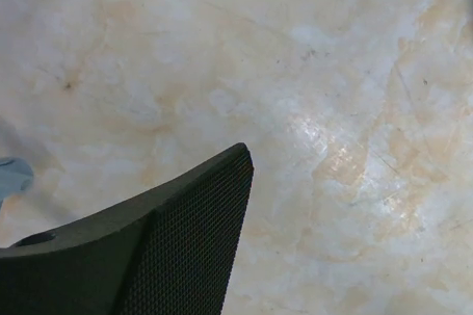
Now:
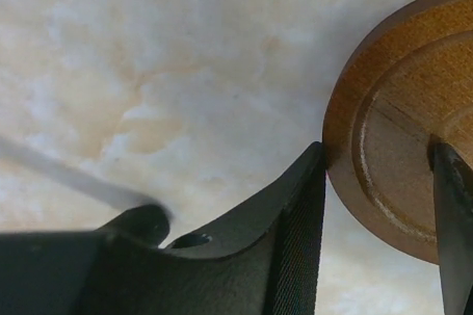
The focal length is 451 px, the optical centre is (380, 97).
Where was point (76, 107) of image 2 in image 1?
hidden
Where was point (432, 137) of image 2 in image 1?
moved
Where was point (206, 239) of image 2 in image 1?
on the gripper
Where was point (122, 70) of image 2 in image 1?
hidden
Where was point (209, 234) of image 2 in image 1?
on the gripper
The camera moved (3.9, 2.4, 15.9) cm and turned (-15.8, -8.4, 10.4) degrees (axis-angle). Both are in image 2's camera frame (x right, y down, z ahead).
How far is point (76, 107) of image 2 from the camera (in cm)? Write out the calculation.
Match in image 1: hidden, so can't triangulate
Depth ≈ 16.5 cm
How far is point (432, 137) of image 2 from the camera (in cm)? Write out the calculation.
Match in image 1: it moved, so can't triangulate
Depth ≈ 14.3 cm
